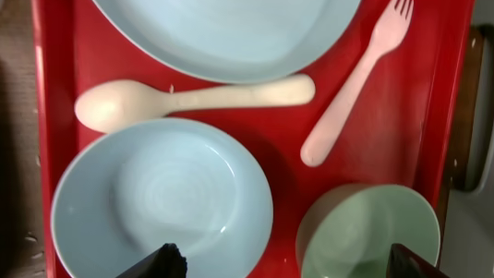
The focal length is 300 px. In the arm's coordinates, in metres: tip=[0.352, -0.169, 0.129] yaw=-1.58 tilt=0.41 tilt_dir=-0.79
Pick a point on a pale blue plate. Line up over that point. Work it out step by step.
Pale blue plate: pixel (163, 185)
Going straight down, the gripper lands at: (234, 172)
Offset right in the image ≈ -0.048 m
Offset up in the image ≈ -0.009 m
Image right, in the arm's axes = (cos(yaw), sin(yaw)) = (cos(-1.58), sin(-1.58)) = (-0.009, -1.000)
Image up, in the arm's axes = (-sin(yaw), cos(yaw)) = (1.000, -0.009)
Move = offset right * image right + offset up * image up = -0.048 * (-0.009, -1.000) + (-0.009) * (1.000, -0.009) = (-0.009, 0.048) m
Goal = tip + move = (0.352, -0.169) + (-0.009, 0.048) = (0.343, -0.121) m
Distance to move = sqrt((-0.009)^2 + 0.048^2) = 0.049 m
Already lined up (within 0.02 m)? 0.049 >= 0.02, so no
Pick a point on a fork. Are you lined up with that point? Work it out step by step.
Fork: pixel (391, 27)
Going straight down, the gripper lands at: (234, 172)
Offset right in the image ≈ 0.121 m
Offset up in the image ≈ 0.107 m
Image right, in the arm's axes = (cos(yaw), sin(yaw)) = (cos(-1.58), sin(-1.58)) = (-0.009, -1.000)
Image up, in the arm's axes = (-sin(yaw), cos(yaw)) = (1.000, -0.009)
Move = offset right * image right + offset up * image up = 0.121 * (-0.009, -1.000) + 0.107 * (1.000, -0.009) = (0.106, -0.122) m
Goal = tip + move = (0.352, -0.169) + (0.106, -0.122) = (0.458, -0.291) m
Distance to move = sqrt(0.106^2 + (-0.122)^2) = 0.162 m
Lined up (within 0.02 m)? 0.162 >= 0.02, so no
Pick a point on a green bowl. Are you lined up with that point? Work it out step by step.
Green bowl: pixel (365, 217)
Going straight down, the gripper lands at: (234, 172)
Offset right in the image ≈ 0.113 m
Offset up in the image ≈ -0.049 m
Image right, in the arm's axes = (cos(yaw), sin(yaw)) = (cos(-1.58), sin(-1.58)) = (-0.009, -1.000)
Image up, in the arm's axes = (-sin(yaw), cos(yaw)) = (1.000, -0.009)
Move = offset right * image right + offset up * image up = 0.113 * (-0.009, -1.000) + (-0.049) * (1.000, -0.009) = (-0.050, -0.113) m
Goal = tip + move = (0.352, -0.169) + (-0.050, -0.113) = (0.302, -0.282) m
Distance to move = sqrt((-0.050)^2 + (-0.113)^2) = 0.124 m
Lined up (within 0.02 m)? 0.124 >= 0.02, so no
